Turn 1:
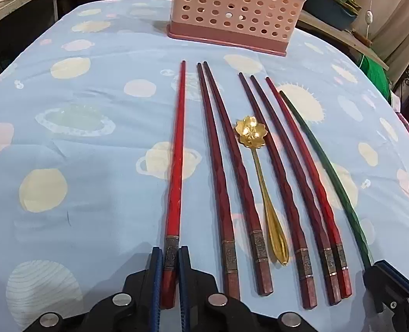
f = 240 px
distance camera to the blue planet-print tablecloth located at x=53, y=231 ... 11.4 cm
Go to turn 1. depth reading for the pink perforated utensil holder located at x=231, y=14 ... 27.6 cm
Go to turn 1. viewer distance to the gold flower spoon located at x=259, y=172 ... 17.6 cm
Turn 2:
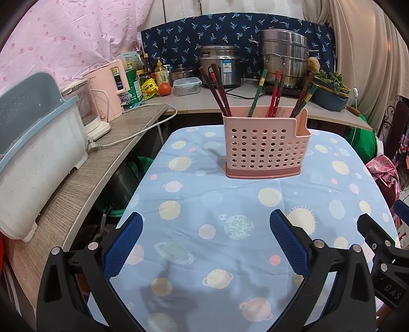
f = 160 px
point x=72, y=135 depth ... 28.0 cm
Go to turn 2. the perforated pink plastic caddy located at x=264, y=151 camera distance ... 29.4 cm
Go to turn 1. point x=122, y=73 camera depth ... 21.7 cm
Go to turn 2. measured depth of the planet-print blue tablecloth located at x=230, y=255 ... 22.0 cm
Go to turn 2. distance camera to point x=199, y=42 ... 84.8 cm
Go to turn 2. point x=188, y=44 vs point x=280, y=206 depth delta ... 60.0 cm
